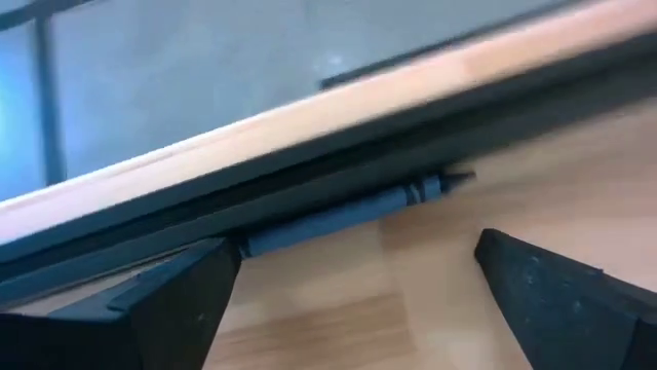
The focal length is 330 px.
<question>Tell me how far into the scene point (308,217) sits, measured from the camera. Measure in cm. Answer in a sentence.</question>
<answer>The depth is 10.7 cm.</answer>
<question>Are the camera and point (445,179) less than 5 cm apart?</question>
<answer>no</answer>
<question>Depth of point (581,248) from the viewer, in cm? Tell me briefly.</question>
<answer>10.1 cm from the camera.</answer>
<question>In the actual world, point (445,179) is how far from point (581,248), in cm? Tell me briefly.</question>
<answer>roughly 4.6 cm</answer>
<question>Ranking point (122,214) and point (139,333) by distance from the camera, which comes out farther? Answer in a sentence.</question>
<answer>I'd go with point (122,214).</answer>
